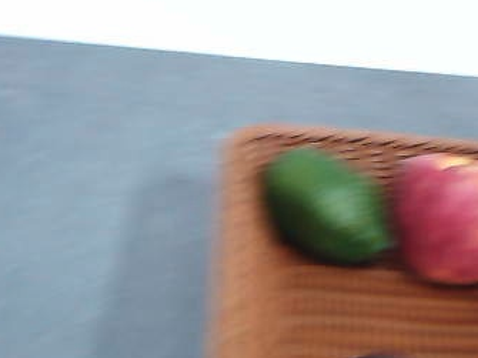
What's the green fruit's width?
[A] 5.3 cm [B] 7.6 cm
A
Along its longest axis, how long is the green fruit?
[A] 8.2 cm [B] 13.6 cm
A
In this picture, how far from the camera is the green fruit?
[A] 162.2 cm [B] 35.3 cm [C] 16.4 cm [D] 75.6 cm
B
